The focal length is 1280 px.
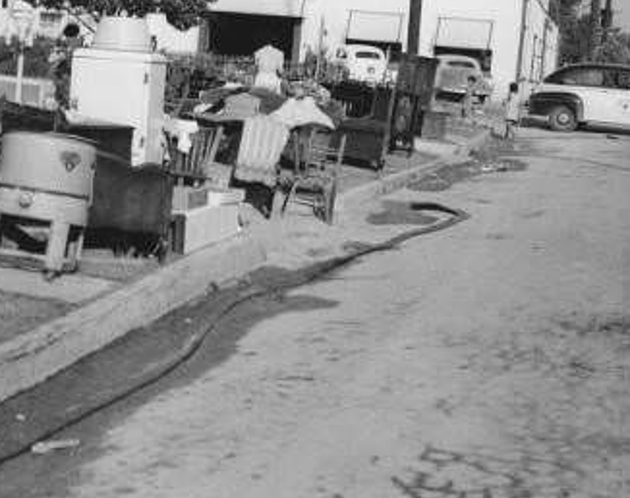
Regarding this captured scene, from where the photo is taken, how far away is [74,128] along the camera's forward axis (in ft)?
32.5

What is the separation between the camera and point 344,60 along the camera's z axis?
1590 inches

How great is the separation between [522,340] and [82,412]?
2.98m

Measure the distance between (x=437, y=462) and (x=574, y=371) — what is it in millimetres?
1971

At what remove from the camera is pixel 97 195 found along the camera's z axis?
8.64 m

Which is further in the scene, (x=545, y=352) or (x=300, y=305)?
(x=300, y=305)

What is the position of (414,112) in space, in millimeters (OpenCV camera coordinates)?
(1611, -2218, 20833)

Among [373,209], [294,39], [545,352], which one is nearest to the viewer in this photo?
[545,352]

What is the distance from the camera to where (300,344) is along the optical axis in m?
7.62

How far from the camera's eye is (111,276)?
332 inches

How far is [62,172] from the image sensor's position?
7837 millimetres

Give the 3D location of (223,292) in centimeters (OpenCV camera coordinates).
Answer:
(-67, 31, 927)

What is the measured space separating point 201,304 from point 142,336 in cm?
120

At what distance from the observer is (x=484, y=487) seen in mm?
5022

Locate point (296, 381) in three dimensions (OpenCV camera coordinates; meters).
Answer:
(-0.10, 0.68, 6.69)

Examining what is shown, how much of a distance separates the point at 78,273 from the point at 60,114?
75.9 inches

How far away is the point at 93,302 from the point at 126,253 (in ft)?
5.29

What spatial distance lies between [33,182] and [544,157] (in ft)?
55.9

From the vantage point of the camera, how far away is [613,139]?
29.7 meters

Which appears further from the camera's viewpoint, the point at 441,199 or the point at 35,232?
the point at 441,199

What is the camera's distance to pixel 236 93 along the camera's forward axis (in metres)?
16.8

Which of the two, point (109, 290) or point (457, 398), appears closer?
point (457, 398)

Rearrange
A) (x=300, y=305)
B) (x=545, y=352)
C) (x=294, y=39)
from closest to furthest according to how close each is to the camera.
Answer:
1. (x=545, y=352)
2. (x=300, y=305)
3. (x=294, y=39)
